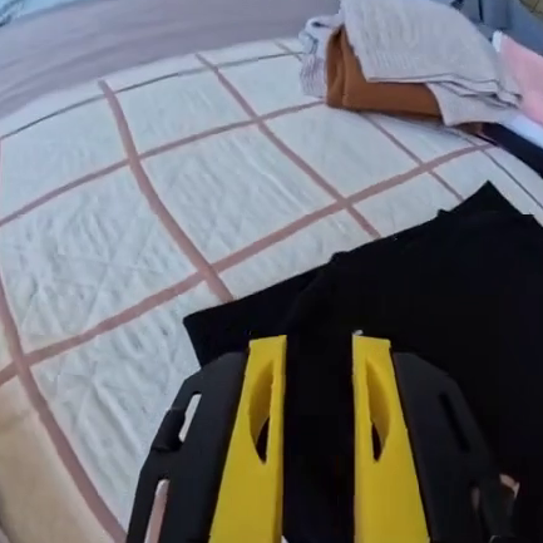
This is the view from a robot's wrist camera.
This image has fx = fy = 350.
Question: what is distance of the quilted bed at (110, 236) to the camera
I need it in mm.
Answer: 323 mm

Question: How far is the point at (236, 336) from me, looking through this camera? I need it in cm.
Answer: 27 cm

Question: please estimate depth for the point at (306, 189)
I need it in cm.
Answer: 40 cm

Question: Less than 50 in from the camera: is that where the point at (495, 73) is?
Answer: Yep

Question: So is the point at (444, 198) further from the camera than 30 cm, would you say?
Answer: Yep

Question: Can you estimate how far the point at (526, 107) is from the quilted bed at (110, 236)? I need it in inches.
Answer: 27 in

